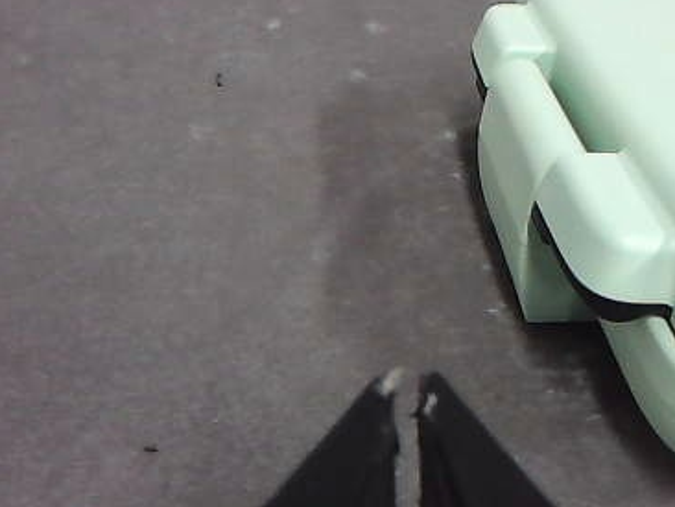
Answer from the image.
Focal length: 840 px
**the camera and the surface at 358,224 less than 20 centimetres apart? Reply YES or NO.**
NO

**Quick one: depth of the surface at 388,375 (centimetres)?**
28.7 centimetres

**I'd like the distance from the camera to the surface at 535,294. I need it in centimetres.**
29.5 centimetres

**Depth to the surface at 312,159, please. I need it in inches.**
15.5 inches

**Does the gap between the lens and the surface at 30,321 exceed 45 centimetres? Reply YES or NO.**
NO

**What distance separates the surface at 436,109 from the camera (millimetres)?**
439 millimetres

